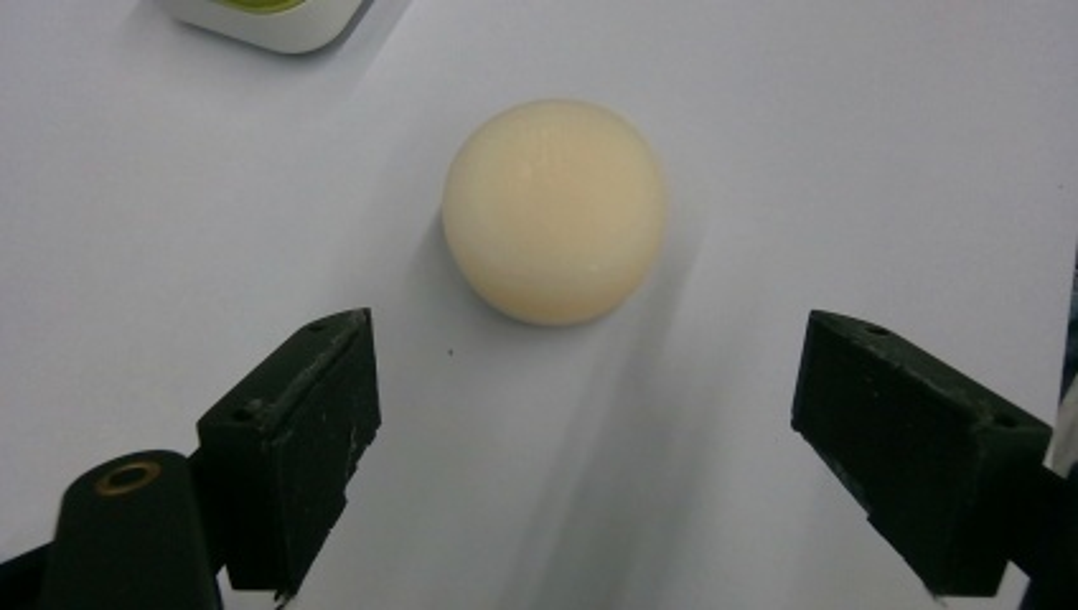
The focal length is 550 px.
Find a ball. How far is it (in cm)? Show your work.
Pixel: (555, 212)
Edge pixels: (441, 212), (667, 212)
Apparent span = 667 − 441 = 226 px
Real span ≈ 6.4 cm
Distance = focal length × real span / apparent span = 550 × 6.4 / 226 = 15.6 cm
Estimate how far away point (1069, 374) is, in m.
0.159
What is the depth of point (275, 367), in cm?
7.6
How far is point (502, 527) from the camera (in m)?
0.157
